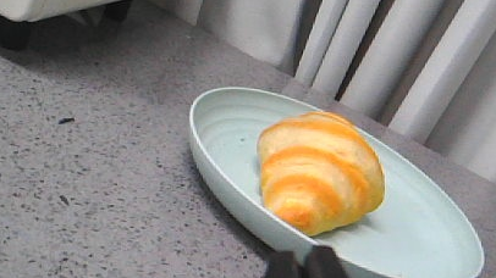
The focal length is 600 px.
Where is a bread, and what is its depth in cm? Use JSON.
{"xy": [320, 172], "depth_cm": 33.8}
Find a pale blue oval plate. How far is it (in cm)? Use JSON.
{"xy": [425, 242], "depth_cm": 40.6}
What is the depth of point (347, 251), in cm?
34.5
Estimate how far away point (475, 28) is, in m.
0.59
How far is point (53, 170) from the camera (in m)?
0.29
